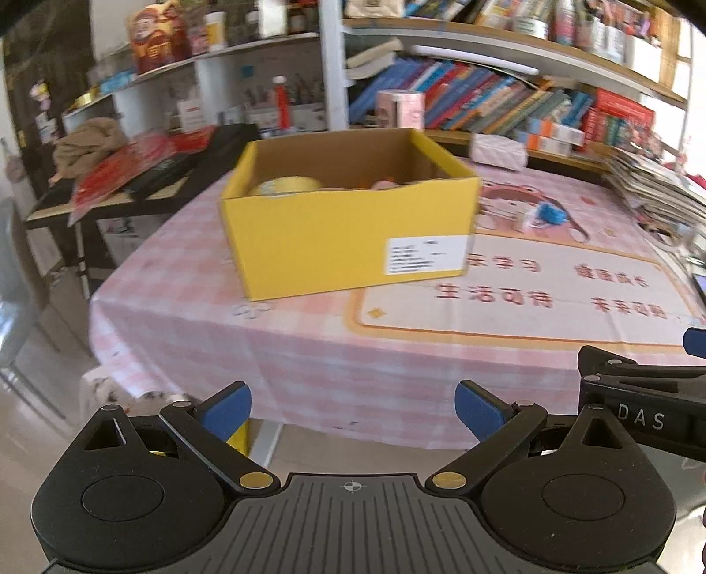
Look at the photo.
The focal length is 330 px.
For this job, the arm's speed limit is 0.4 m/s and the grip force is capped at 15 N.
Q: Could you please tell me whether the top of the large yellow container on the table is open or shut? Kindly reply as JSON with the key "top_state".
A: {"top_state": "open"}
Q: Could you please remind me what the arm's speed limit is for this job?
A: 0.4 m/s
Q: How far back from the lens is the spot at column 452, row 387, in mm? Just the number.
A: 294
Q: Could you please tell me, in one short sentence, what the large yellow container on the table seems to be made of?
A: It seems to be made of cardboard.
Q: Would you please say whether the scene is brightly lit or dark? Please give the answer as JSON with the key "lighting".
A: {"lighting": "brightly lit"}
